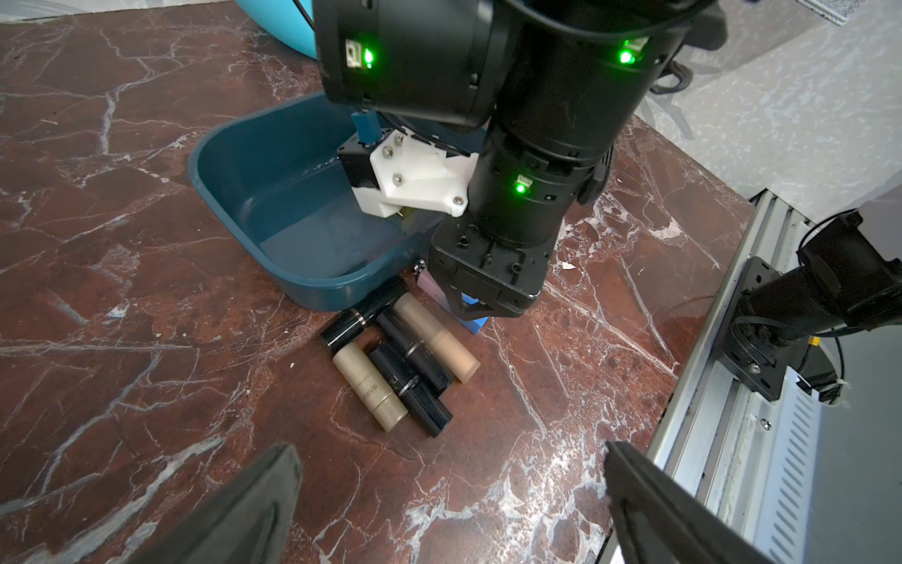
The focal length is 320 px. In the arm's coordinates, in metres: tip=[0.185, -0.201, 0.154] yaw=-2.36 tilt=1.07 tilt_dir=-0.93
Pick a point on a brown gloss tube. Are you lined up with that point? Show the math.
Brown gloss tube: pixel (446, 347)
Spot straight below the gripper: (395, 482)
Offset right in the image ≈ 0.030 m
Offset up in the image ≈ 0.087 m
Image right, in the arm's axes = (cos(yaw), sin(yaw)) = (cos(-2.36), sin(-2.36)) = (-0.710, -0.704)
Image up, in the arm's axes = (-sin(yaw), cos(yaw)) = (0.704, -0.710)
Move = offset right · image right + offset up · image up = 0.030 · (-0.710, -0.704) + 0.087 · (0.704, -0.710) = (0.040, -0.083) m
New position = tip + move = (0.185, -0.201) + (0.040, -0.083) = (0.225, -0.284) m
Distance to move = √(0.040² + (-0.083)²) = 0.092 m
Lined up (within 0.02 m)? 0.092 ≥ 0.02, so no
